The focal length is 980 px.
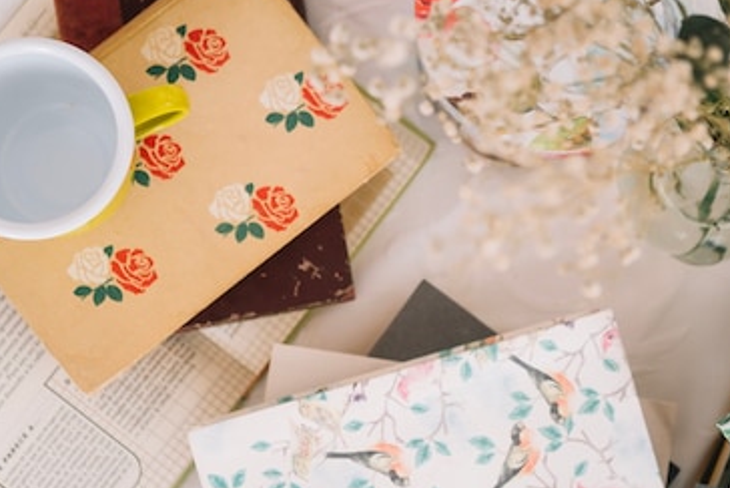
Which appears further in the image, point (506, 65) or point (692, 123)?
point (506, 65)

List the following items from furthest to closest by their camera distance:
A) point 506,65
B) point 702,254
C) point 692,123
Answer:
point 702,254, point 506,65, point 692,123

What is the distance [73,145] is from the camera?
27.9 inches

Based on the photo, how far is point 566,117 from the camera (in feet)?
1.80

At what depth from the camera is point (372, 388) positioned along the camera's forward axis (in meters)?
0.68

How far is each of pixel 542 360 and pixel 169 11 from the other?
1.21 feet

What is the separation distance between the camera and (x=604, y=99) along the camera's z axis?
0.48m

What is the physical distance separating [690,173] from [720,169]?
7 centimetres

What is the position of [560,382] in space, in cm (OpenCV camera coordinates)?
(13, 10, 67)

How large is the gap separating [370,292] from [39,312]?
245 mm

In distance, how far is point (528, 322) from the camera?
2.52ft

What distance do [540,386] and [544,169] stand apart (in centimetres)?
24

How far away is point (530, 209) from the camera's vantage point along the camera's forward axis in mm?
471

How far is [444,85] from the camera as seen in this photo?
1.77 feet

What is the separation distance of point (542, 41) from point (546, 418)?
0.30 m

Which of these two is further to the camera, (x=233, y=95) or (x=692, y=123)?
(x=233, y=95)

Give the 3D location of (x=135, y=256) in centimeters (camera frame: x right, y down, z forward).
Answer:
(-16, 1, 71)

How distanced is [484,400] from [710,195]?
21 cm

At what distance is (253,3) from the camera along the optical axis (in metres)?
0.72

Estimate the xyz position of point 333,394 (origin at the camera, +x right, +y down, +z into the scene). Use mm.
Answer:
(-21, 104, 677)

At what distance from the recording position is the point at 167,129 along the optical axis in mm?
716

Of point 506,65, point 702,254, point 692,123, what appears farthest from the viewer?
point 702,254
